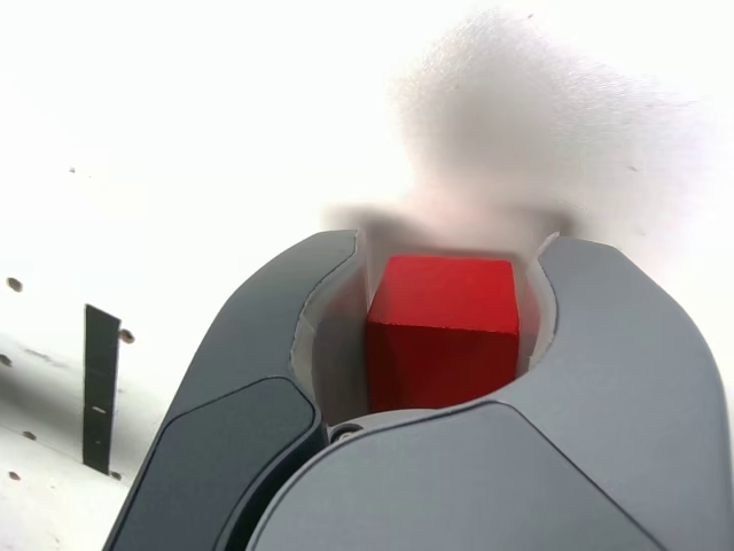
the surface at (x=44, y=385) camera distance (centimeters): 26.9
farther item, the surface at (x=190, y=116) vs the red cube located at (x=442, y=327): surface at (x=190, y=116)
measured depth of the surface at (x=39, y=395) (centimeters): 27.6
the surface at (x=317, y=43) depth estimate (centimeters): 14.1
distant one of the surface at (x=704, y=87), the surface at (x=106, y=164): surface at (x=106, y=164)
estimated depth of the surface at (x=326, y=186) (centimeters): 16.4
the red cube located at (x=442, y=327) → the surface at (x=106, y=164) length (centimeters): 15.3
